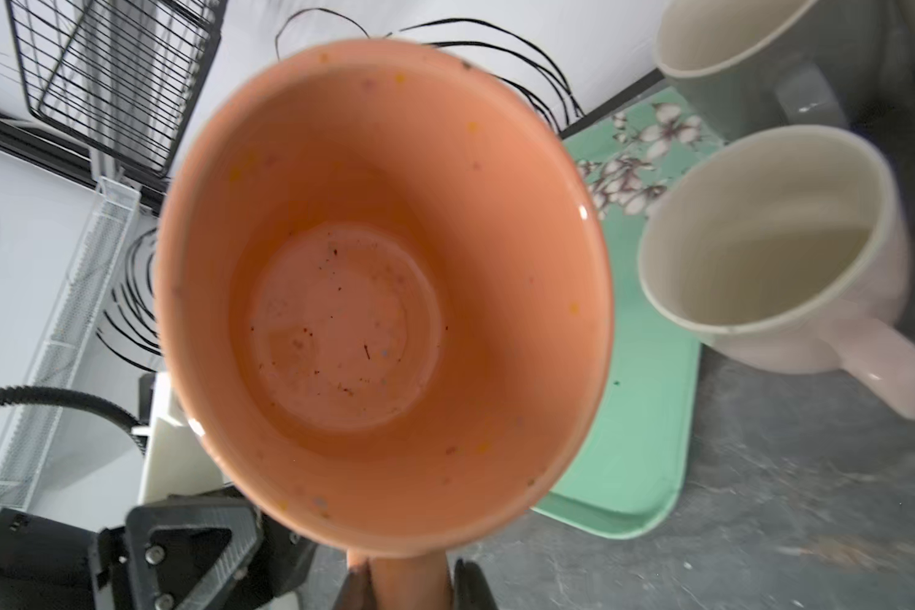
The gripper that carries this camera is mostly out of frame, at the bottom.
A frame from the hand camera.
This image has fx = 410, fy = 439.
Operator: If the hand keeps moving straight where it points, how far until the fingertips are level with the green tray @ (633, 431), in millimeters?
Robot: 162 millimeters in the pointing direction.
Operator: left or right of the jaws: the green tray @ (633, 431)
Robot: Looks like right.
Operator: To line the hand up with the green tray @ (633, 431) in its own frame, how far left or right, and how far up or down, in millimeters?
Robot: Shift 144 millimeters right and 79 millimeters down.
